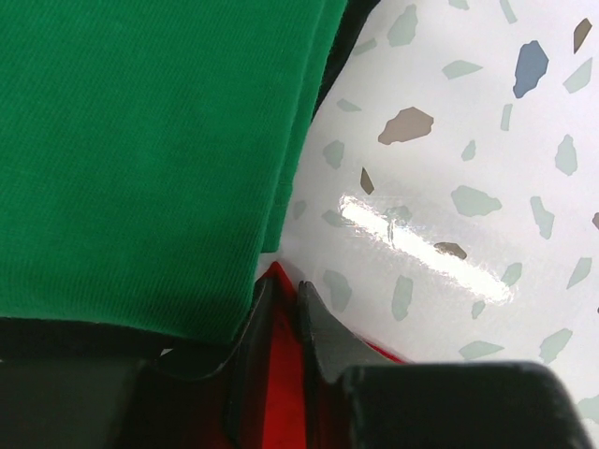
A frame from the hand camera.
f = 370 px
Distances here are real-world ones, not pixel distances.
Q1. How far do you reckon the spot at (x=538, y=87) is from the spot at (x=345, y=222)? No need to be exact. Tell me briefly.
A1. It's about 9 cm.

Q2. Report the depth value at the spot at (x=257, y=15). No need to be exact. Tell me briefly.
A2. About 6 cm.

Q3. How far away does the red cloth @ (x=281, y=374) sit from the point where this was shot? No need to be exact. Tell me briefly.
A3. Roughly 16 cm.

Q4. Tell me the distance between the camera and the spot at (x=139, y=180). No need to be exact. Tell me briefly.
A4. That's 6 cm.

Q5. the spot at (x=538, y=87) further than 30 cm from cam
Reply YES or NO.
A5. NO

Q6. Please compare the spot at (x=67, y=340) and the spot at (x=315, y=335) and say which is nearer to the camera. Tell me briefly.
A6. The spot at (x=315, y=335).

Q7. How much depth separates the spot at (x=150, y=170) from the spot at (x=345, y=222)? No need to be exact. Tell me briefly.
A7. Approximately 9 cm.

